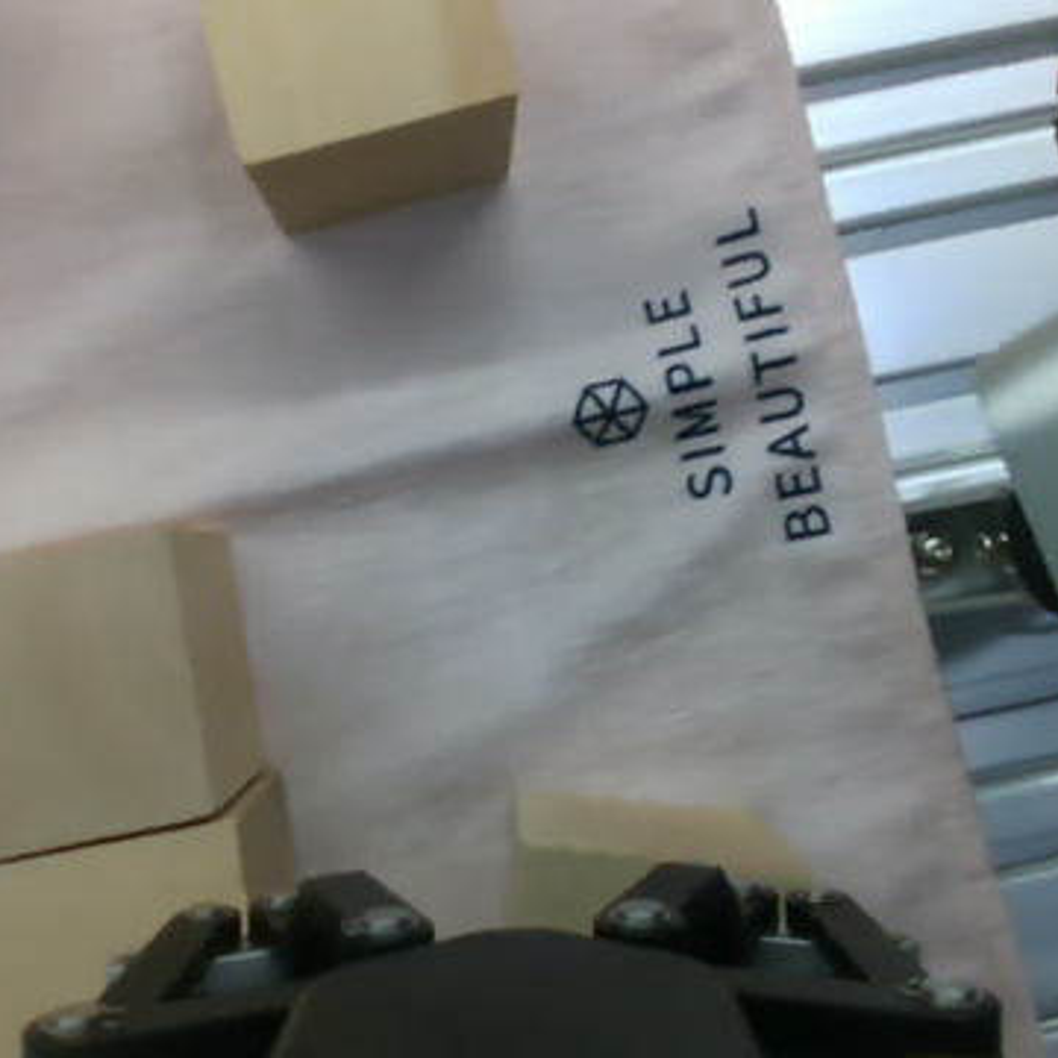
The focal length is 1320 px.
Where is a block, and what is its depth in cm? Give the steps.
Pixel: (368, 86)
Edges: (227, 116), (512, 116)
Size in pixels = 512 - 227 = 285 px
Physical size ≈ 5.9 cm
Depth = focal length · physical size / size in pixels = 1320 · 5.9 / 285 = 27.3 cm
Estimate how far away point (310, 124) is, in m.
0.270
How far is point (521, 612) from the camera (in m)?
0.326
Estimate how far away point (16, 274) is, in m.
0.324
